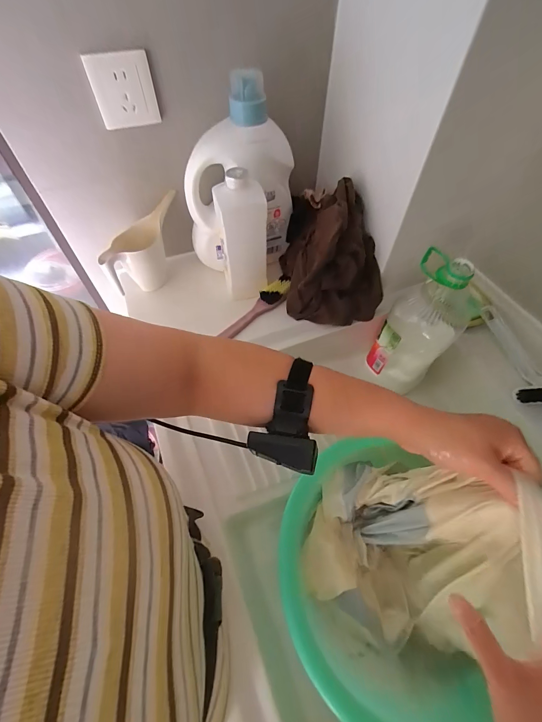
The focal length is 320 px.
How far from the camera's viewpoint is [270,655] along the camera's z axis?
488 mm

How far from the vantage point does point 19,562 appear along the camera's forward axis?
152 millimetres

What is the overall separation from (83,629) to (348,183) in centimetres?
64.1

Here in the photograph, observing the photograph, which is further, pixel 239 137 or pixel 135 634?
pixel 239 137

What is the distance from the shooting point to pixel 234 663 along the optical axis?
1.164ft

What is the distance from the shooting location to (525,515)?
267 mm

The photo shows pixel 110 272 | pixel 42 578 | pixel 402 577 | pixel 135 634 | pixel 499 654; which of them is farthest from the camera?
pixel 110 272

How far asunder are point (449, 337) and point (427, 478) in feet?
0.881

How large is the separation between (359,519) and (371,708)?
20.4 centimetres

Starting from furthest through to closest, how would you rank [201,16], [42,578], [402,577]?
[402,577], [201,16], [42,578]

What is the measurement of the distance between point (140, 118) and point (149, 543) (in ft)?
1.913

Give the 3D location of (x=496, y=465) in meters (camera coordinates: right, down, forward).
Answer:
(0.196, 0.091, 0.275)

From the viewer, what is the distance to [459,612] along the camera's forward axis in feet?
0.959

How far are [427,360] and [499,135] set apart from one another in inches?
13.24

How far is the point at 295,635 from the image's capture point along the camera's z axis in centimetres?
38.5

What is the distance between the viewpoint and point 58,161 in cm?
52.6

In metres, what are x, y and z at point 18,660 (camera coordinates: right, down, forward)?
(-0.109, 0.130, 0.137)

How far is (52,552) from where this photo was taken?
0.165 metres

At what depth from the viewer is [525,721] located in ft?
0.740

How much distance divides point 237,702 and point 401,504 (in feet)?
0.911

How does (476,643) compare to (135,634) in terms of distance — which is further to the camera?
(476,643)

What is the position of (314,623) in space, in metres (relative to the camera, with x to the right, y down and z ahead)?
(0.056, 0.335, 0.403)

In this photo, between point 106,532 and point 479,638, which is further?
point 479,638
